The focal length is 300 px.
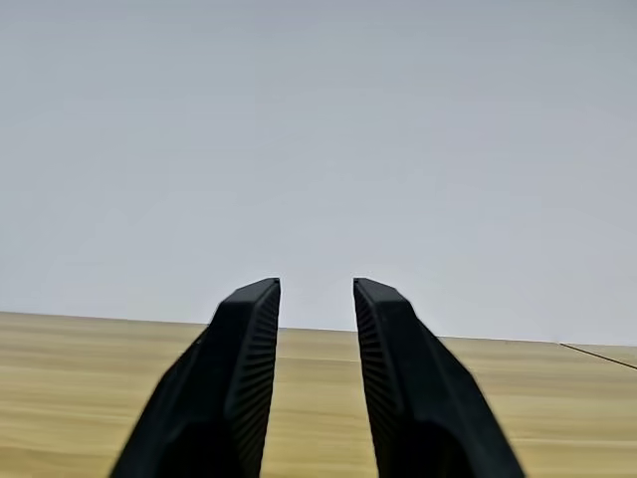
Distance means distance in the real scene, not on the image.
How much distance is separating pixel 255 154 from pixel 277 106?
4.80 inches

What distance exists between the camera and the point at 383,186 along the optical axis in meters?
0.72

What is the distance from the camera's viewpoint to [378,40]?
67.9 centimetres

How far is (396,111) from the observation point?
697mm

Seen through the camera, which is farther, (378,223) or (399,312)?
(378,223)

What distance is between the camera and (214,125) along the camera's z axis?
2.346 ft

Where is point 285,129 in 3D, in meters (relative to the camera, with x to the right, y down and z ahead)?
(-0.078, -0.301, 0.711)

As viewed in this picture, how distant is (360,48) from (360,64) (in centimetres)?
3.4

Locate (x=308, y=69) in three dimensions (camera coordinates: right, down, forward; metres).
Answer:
(-0.024, -0.430, 0.691)

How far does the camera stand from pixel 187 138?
0.72 m

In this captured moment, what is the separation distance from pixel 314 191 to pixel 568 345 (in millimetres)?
718

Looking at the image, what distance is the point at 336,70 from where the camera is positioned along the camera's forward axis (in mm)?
689

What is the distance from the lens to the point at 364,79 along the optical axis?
0.69m

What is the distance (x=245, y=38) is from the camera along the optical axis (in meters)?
0.69

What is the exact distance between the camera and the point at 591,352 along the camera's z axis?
0.67m

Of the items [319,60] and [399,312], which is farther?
[319,60]

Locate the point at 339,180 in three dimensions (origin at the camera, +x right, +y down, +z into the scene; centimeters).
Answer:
(5.1, -18.4, 72.1)

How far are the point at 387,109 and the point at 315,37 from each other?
228 mm

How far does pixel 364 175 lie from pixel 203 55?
46.5cm

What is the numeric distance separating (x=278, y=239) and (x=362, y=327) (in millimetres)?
670

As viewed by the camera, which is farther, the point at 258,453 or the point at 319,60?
the point at 319,60
